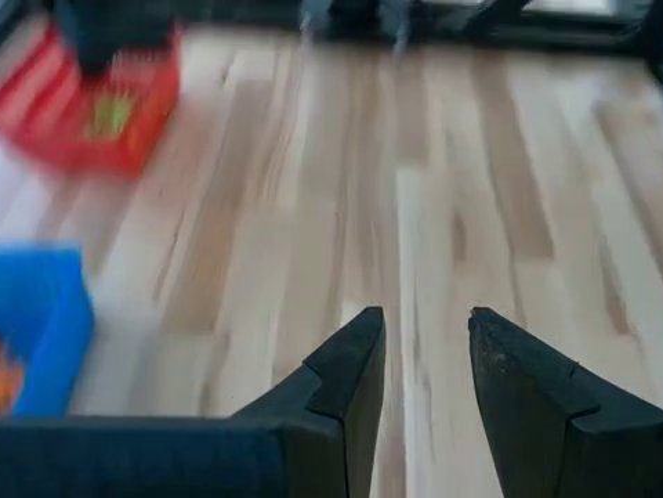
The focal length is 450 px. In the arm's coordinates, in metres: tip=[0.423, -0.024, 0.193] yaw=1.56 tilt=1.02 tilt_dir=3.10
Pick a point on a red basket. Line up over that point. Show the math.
Red basket: at (36, 111)
Going straight down, the gripper lands at: (390, 492)
Offset right in the picture: about -0.308 m
Offset up in the picture: about 0.278 m
Picture right, in the arm's axes = (cos(yaw), sin(yaw)) = (cos(1.56), sin(1.56)) = (0.011, 1.000)
Picture up, in the arm's axes = (-sin(yaw), cos(yaw)) = (-1.000, 0.011)
Move = offset right * picture right + offset up * picture up = -0.308 * (0.011, 1.000) + 0.278 * (-1.000, 0.011) = (-0.281, -0.305) m
Goal = tip + move = (0.423, -0.024) + (-0.281, -0.305) = (0.142, -0.329) m
Length of the move = sqrt((-0.281)^2 + (-0.305)^2) = 0.415 m
Already lined up (within 0.02 m)? 0.415 >= 0.02, so no
